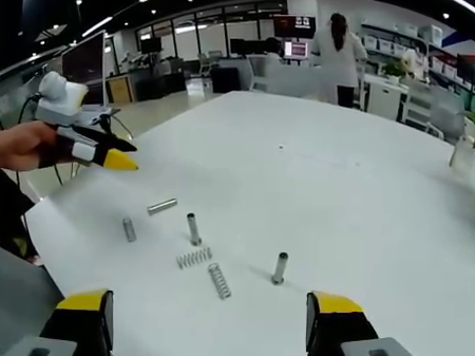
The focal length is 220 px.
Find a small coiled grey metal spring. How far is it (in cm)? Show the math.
Location: (190, 259)
Opposite edges: (177, 263), (211, 251)
Apparent span = √((211 − 177)² + (263 − 251)²) = 36 px
True span ≈ 5.4 cm
Depth = focal length × true span / apparent span = 220 × 5.4 / 36 = 33.0 cm
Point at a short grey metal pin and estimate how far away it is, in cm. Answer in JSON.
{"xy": [277, 278], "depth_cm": 27.1}
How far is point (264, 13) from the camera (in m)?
4.056
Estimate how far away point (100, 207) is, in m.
0.460
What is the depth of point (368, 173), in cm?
43.8
